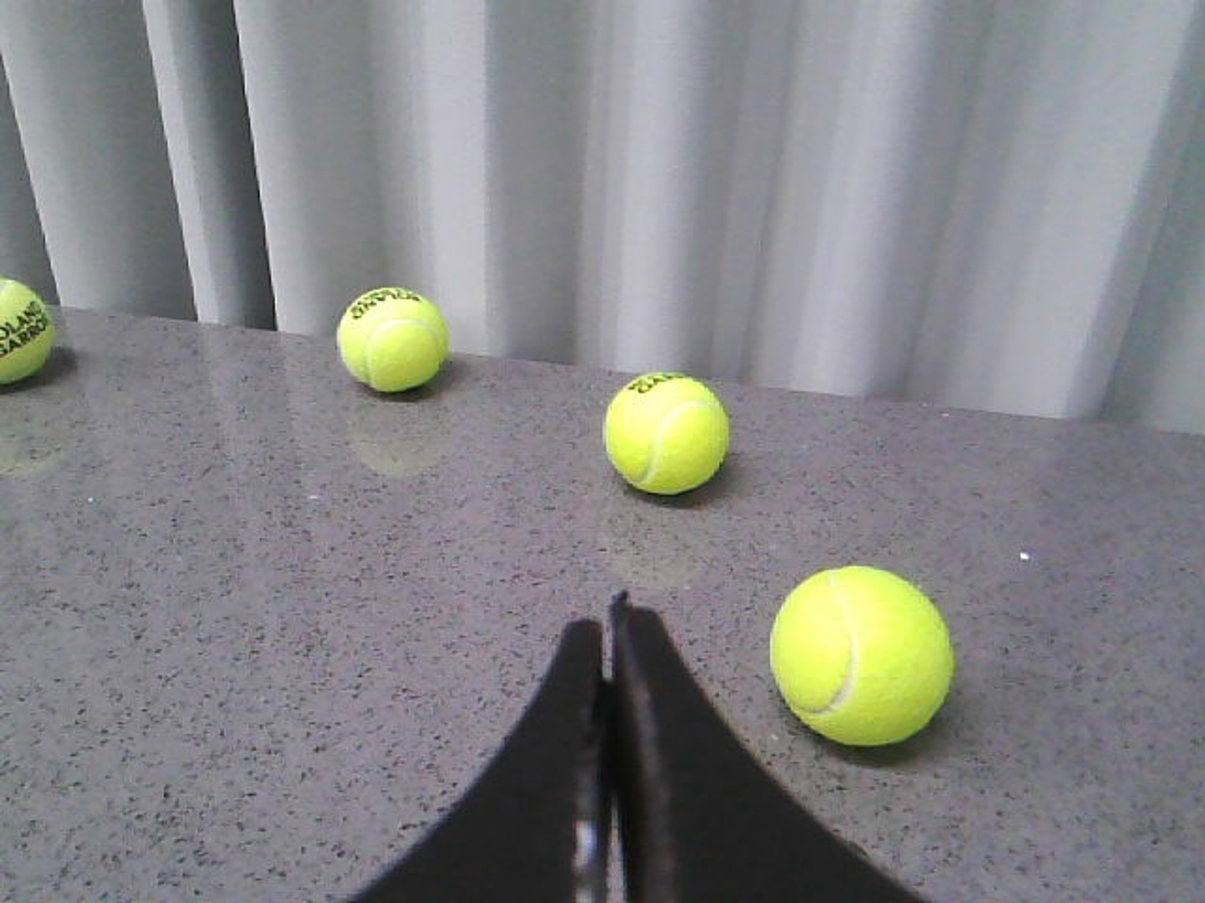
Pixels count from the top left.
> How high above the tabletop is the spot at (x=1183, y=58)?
Its height is 22.2 cm.
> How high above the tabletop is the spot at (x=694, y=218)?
Its height is 10.8 cm.
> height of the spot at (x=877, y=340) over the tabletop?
Its height is 3.5 cm.
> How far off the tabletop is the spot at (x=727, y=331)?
It's 2.4 cm up.
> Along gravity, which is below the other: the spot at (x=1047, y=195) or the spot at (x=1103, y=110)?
It's the spot at (x=1047, y=195).
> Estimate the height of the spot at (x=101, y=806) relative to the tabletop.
It's 0.0 cm up.
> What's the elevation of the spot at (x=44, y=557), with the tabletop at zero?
Its height is 0.0 cm.
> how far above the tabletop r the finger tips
The drop is 19.1 cm.
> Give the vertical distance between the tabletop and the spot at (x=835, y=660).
Its height is 4.7 cm.
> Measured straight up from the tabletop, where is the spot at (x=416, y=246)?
Its height is 6.6 cm.
